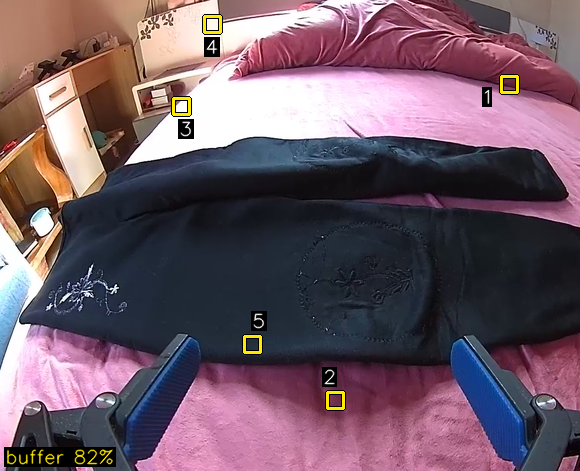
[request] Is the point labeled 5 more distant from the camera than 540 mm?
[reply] no
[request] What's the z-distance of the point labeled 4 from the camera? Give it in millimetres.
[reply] 1433 mm
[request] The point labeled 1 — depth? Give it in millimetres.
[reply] 866 mm
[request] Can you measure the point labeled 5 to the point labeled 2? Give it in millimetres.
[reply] 82 mm
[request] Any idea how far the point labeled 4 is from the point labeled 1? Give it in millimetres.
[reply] 1592 mm
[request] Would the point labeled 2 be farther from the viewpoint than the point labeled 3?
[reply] no
